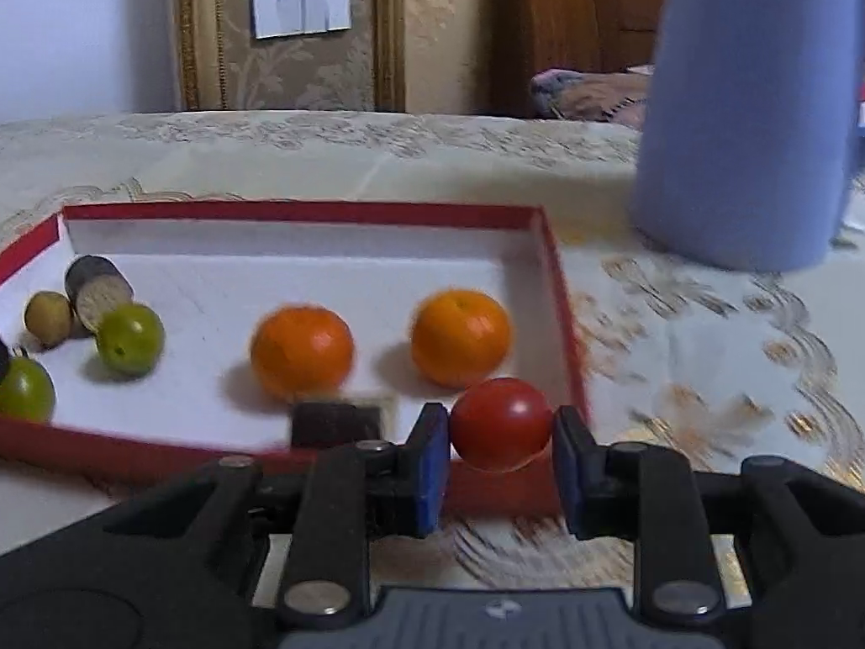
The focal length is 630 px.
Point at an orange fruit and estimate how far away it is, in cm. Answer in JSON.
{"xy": [460, 329], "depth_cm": 25.3}
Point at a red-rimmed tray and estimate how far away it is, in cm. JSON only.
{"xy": [213, 266], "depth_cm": 35.0}
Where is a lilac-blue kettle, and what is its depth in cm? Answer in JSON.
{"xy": [754, 144], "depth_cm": 34.8}
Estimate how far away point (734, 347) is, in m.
0.30
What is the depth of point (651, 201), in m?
0.41
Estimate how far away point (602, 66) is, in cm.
131.2
